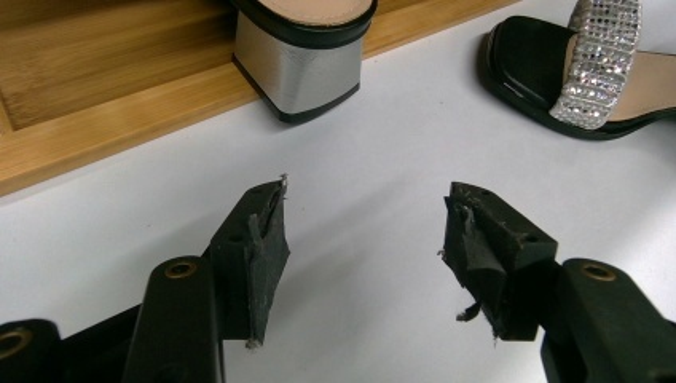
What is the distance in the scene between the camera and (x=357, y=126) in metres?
0.187

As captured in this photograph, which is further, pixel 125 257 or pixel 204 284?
pixel 125 257

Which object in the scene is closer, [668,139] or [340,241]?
[340,241]

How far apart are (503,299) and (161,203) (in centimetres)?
13.5

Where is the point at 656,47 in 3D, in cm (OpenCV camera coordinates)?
(27.3, -12.3, 29.4)

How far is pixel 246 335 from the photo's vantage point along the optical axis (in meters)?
0.076

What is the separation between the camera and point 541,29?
0.232 metres

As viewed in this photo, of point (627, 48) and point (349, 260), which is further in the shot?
point (627, 48)

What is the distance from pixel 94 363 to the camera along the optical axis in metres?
0.060

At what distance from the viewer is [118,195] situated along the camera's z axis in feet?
0.482

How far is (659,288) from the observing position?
0.184 m

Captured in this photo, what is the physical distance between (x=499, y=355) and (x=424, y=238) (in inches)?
2.33

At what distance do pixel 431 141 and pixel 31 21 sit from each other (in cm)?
21.1

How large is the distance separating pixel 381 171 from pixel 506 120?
0.097 m

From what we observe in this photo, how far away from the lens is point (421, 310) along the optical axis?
151 millimetres

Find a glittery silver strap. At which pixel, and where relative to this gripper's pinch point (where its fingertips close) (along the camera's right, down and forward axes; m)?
(585, 67), offset (0.130, -0.076, 0.081)

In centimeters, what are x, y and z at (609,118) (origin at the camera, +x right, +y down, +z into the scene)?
(16.9, -4.5, 21.2)

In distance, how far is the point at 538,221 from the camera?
0.612ft
